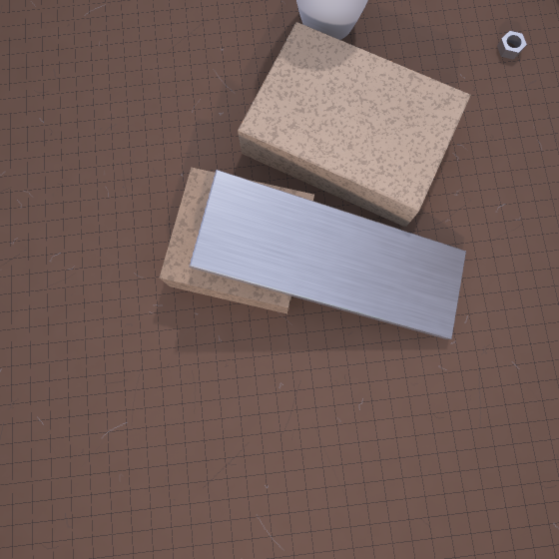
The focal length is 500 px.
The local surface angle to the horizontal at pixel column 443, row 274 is 15 deg.
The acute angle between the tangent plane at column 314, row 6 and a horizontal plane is 83 deg.
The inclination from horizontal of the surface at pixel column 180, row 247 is 0 deg.
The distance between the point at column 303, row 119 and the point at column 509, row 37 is 141mm.
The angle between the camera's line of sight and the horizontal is 79 deg.
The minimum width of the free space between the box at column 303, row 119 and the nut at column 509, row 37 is 52mm.
